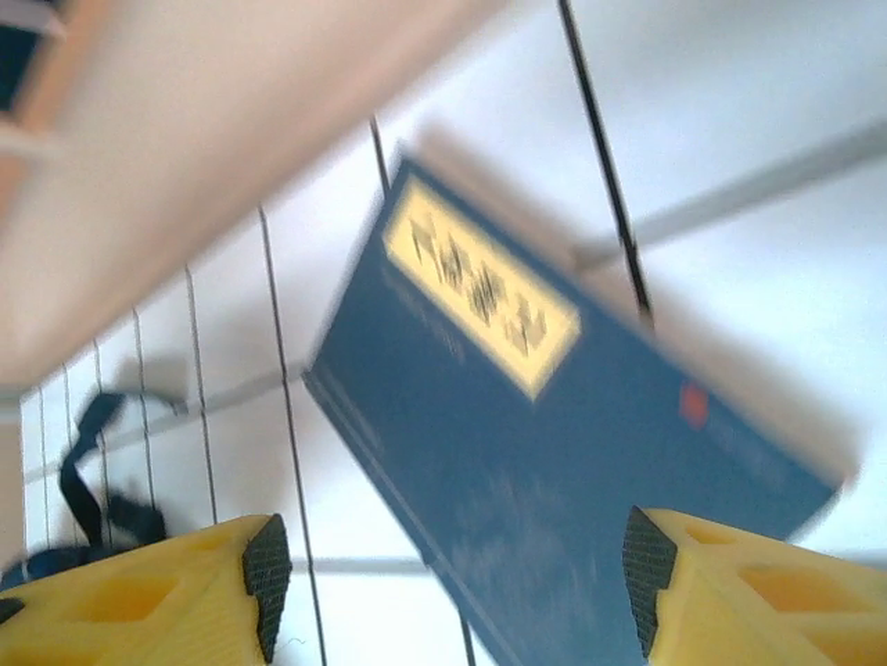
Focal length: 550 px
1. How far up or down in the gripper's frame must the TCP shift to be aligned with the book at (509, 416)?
Down 37mm.
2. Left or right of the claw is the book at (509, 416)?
Right.
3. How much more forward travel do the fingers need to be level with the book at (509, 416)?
~90mm.
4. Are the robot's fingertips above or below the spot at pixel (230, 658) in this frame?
Above.
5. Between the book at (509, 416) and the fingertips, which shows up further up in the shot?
The book at (509, 416).
